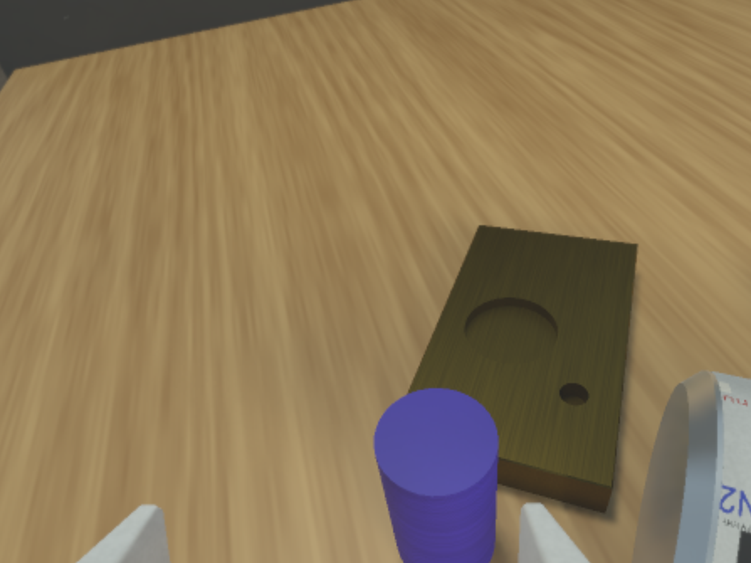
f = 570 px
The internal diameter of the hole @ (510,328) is 3 cm.
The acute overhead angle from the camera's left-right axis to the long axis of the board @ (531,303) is 68 degrees.
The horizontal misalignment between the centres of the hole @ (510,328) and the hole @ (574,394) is 3 cm.
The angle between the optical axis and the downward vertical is 49 degrees.
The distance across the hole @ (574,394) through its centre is 1 cm.
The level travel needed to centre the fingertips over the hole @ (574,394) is 10 cm.
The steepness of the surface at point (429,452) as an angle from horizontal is 0 degrees.
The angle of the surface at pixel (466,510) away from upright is 0 degrees.
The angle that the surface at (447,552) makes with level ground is 90 degrees.
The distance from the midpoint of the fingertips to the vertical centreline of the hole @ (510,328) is 12 cm.
